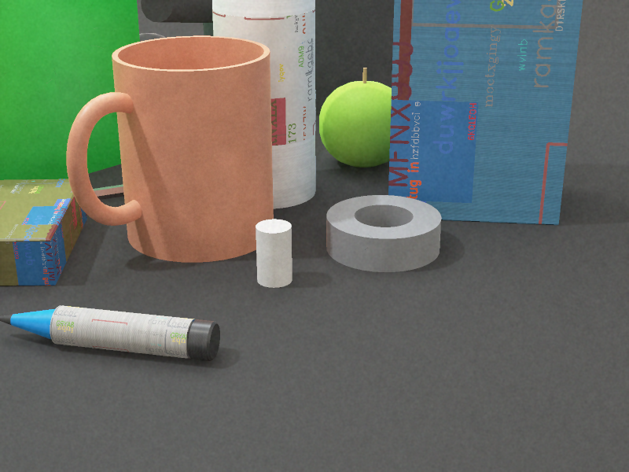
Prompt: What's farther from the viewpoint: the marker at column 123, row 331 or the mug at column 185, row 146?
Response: The mug

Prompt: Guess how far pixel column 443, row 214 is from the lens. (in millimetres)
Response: 559 millimeters

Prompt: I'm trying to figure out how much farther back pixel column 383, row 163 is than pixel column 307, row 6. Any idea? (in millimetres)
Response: 93 millimeters

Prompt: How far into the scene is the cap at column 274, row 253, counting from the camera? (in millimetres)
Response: 474 millimeters

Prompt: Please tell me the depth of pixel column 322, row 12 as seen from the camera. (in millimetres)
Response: 725 millimeters

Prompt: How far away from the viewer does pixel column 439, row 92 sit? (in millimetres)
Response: 530 millimeters

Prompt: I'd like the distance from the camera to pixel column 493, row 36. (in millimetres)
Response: 515 millimeters

